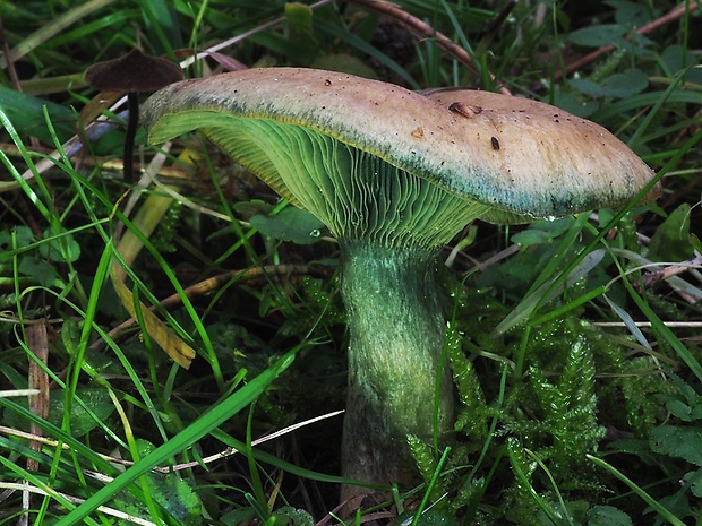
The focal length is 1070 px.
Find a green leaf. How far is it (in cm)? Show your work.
Location: (290, 225)
Edge pixels: (250, 222), (323, 227)
Size in pixels = sqrt((323 - 250)^2 + (227 - 222)^2) = 73 px
Real size ≈ 1.4 cm
Distance from the camera = focal length * real size / size in pixels = 1070 * 1.4 / 73 = 20.5 cm
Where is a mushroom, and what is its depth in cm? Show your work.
Location: (397, 208)
Edge pixels: (289, 68), (452, 412)
Size in pixels = sqrt((452 - 289)^2 + (412 - 68)^2) = 381 px
Real size ≈ 5.6 cm
Distance from the camera = focal length * real size / size in pixels = 1070 * 5.6 / 381 = 15.7 cm
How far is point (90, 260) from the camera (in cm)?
21.4
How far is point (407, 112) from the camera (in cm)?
14.1
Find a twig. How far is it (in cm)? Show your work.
Location: (211, 287)
Edge pixels: (91, 346), (308, 265)
Size in pixels = sqrt((308 - 91)^2 + (346 - 265)^2) = 232 px
Real size ≈ 4.3 cm
Distance from the camera = focal length * real size / size in pixels = 1070 * 4.3 / 232 = 19.8 cm
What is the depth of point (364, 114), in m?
0.139
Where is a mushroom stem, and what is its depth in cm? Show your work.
Location: (391, 361)
Edge pixels: (388, 483), (393, 248)
Size in pixels = sqrt((393 - 388)^2 + (483 - 248)^2) = 235 px
Real size ≈ 3.8 cm
Distance from the camera = focal length * real size / size in pixels = 1070 * 3.8 / 235 = 17.3 cm
